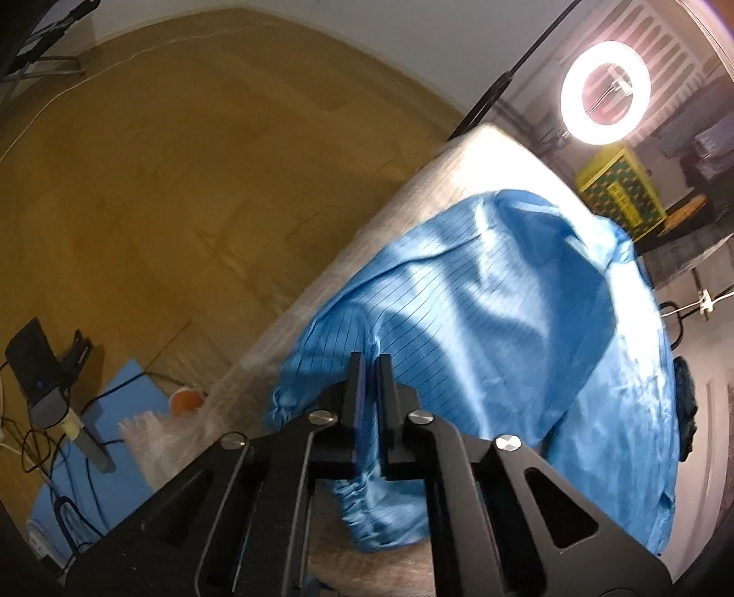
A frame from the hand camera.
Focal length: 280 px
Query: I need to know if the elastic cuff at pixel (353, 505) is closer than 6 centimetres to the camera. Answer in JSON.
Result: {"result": false}
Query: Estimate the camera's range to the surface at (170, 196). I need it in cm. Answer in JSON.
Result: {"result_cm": 41}
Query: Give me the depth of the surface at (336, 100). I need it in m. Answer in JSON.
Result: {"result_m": 0.72}
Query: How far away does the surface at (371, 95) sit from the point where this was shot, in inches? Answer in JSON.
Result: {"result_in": 32}
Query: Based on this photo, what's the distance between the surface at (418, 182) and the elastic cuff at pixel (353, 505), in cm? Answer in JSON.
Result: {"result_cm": 22}
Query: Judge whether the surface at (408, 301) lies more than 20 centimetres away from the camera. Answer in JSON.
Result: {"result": false}
